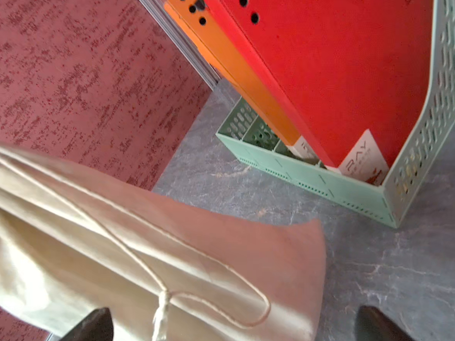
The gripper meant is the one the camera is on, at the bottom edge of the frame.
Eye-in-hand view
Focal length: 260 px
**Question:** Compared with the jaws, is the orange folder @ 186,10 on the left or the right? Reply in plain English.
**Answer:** To center on the orange folder @ 186,10, the arm must translate left.

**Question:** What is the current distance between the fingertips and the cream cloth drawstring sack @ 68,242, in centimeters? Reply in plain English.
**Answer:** Distance from the claw tips to the cream cloth drawstring sack @ 68,242 is estimated at 8.3 cm.

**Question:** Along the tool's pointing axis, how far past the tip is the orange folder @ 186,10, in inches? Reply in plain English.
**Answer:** Along the tool axis, the orange folder @ 186,10 sits beyond the tool tip by 10.4 in.

